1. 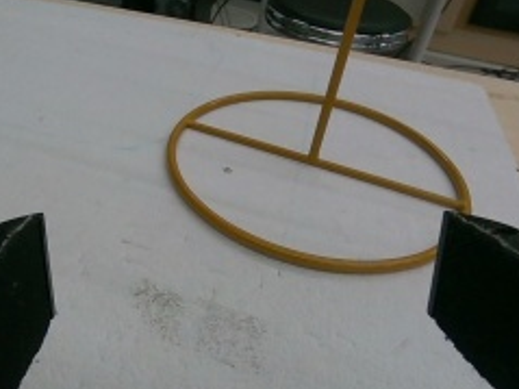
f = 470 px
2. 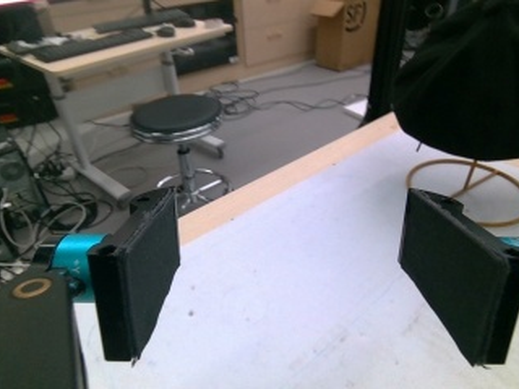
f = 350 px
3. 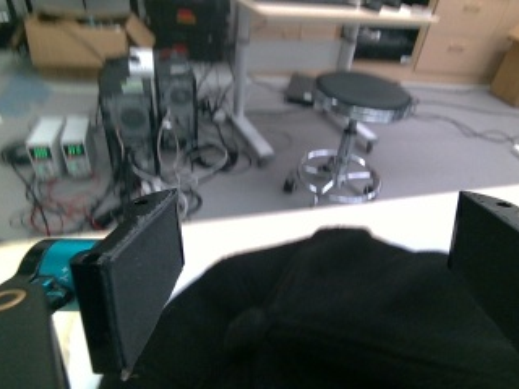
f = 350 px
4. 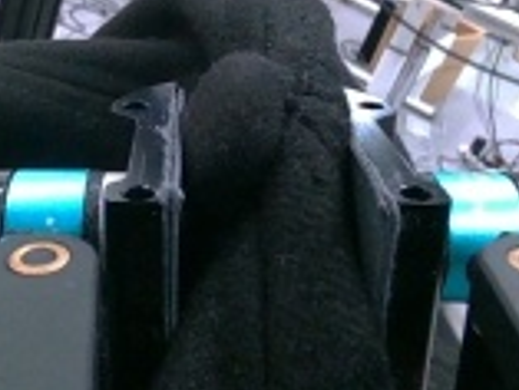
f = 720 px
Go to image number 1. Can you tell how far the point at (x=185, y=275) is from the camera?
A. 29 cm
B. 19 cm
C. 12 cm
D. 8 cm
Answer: B
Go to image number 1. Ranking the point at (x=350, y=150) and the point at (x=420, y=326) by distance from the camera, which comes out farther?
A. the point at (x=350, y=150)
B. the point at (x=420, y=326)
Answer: A
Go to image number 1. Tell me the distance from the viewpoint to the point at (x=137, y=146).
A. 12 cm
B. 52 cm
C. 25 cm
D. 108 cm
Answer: C
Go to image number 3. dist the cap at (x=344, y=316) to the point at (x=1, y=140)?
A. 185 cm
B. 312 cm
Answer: A
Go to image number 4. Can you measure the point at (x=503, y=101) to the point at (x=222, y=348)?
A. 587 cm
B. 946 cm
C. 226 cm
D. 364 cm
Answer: D
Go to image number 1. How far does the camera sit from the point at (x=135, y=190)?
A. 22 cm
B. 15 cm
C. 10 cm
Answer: A
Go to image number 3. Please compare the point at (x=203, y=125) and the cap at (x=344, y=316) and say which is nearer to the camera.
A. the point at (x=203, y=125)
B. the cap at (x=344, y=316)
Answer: B
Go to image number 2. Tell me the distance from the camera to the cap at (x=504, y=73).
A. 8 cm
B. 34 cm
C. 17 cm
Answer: B
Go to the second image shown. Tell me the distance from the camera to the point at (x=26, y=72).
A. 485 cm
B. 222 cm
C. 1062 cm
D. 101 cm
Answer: B
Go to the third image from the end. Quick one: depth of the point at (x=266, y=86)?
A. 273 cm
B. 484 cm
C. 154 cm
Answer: A
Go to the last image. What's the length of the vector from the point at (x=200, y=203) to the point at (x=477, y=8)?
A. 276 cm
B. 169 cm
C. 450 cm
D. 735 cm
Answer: B
